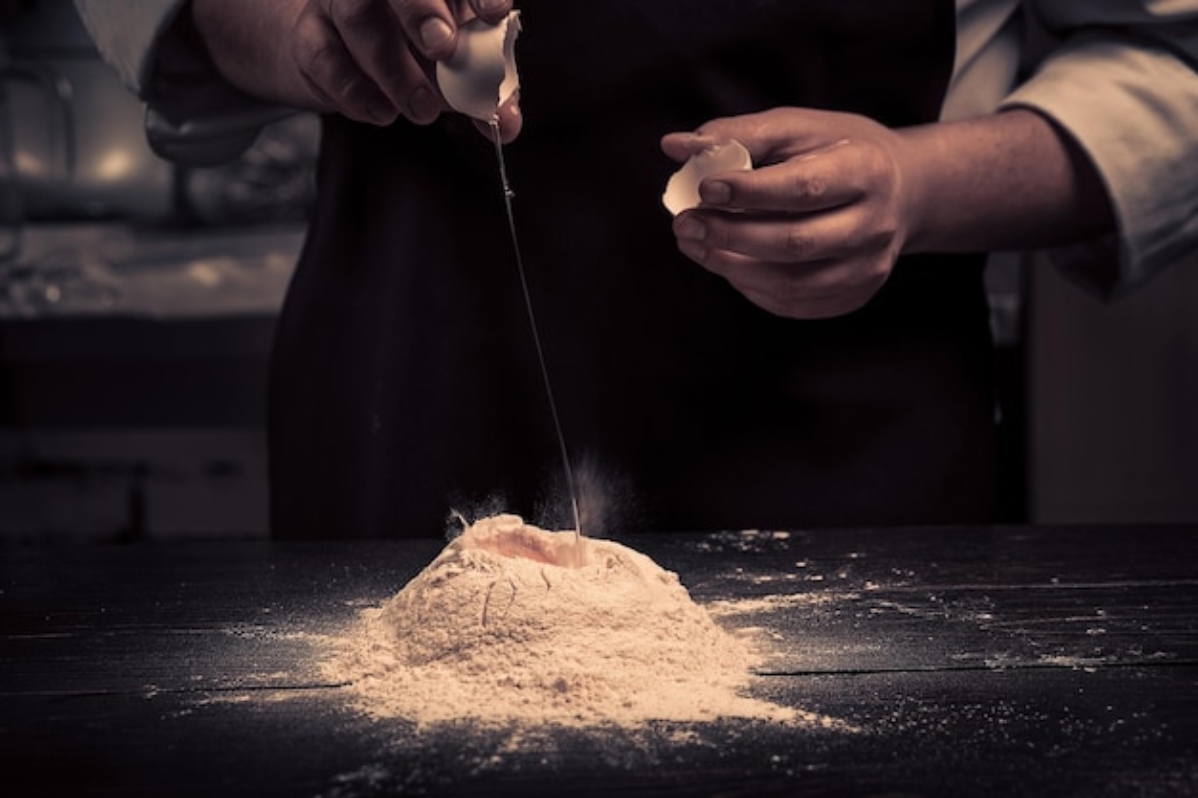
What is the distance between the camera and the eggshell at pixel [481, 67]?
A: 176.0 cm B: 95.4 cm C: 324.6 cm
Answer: B
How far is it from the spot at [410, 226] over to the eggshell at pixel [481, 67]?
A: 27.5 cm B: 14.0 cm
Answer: A
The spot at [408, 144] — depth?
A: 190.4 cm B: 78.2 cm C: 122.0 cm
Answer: C
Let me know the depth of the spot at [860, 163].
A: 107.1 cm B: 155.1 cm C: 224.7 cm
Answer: A
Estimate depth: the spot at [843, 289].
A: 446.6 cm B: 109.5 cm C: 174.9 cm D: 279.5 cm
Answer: B
